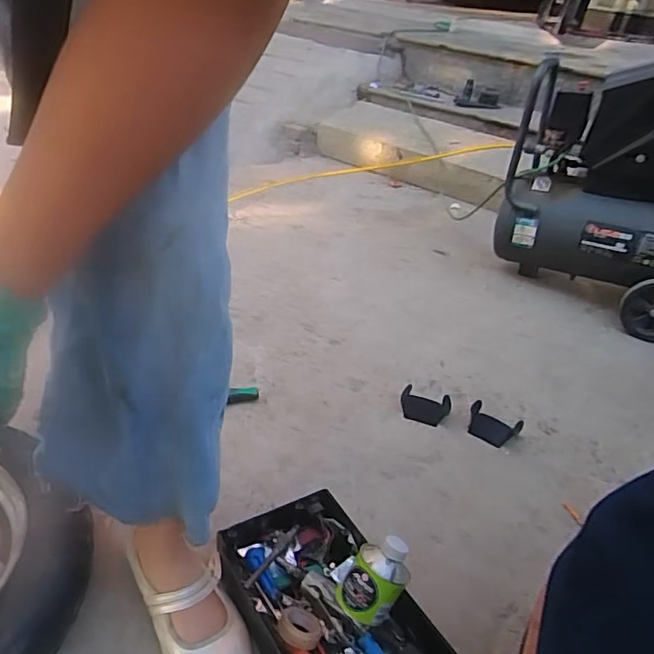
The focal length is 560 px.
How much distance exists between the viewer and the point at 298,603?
2.137 ft

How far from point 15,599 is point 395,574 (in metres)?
0.41

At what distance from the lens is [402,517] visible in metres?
0.80

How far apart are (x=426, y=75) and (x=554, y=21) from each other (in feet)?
1.84

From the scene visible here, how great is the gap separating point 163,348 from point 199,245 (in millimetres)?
84

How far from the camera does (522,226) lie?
1402 mm

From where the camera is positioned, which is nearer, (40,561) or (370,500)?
(40,561)

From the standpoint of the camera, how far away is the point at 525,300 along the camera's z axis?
4.597 ft

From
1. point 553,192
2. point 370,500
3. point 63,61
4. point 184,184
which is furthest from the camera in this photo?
point 553,192

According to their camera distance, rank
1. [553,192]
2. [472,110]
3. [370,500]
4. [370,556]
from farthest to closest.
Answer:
[472,110], [553,192], [370,500], [370,556]

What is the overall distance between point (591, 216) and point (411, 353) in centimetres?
50.7

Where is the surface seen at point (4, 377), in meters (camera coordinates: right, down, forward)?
(-0.192, 0.030, 0.317)

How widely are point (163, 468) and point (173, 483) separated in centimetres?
2.5

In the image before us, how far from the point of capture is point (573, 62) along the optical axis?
2345 mm

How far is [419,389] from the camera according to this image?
111.8cm

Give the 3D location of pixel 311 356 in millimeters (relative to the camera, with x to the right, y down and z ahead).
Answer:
(-35, 64, 1153)

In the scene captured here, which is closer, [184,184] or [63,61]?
[63,61]

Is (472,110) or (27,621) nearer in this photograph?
(27,621)

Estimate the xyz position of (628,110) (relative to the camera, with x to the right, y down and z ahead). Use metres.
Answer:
(0.598, -0.425, 1.234)

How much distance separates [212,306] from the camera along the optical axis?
0.41 metres

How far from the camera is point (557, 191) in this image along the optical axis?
136.0 cm

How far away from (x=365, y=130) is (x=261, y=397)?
1.49 meters

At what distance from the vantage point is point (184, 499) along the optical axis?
0.52 metres
